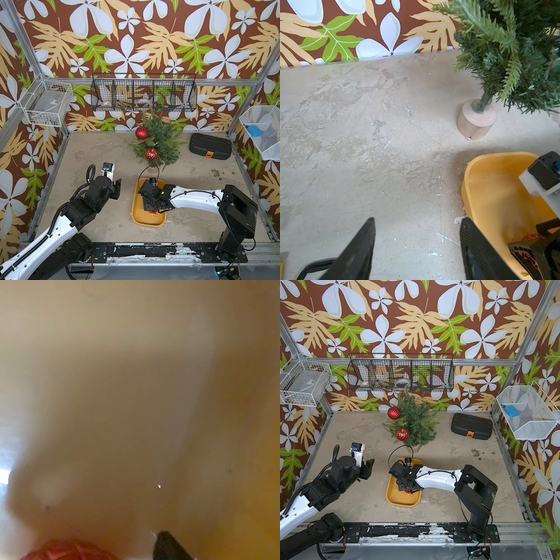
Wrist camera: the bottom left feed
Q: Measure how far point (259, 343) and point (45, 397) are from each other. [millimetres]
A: 82
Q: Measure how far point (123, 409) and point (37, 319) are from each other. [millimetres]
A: 47
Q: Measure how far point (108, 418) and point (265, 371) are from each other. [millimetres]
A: 60
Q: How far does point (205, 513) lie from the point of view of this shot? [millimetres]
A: 126
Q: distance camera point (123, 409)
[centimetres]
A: 11.1
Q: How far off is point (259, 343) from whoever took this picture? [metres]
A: 0.115
